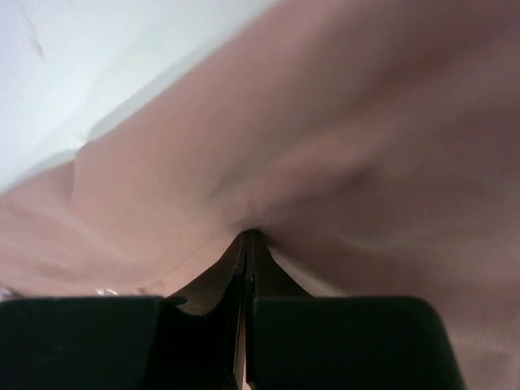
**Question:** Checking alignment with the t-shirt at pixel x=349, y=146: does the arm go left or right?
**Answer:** Right

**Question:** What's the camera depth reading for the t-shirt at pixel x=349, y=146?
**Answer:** 0.109 meters

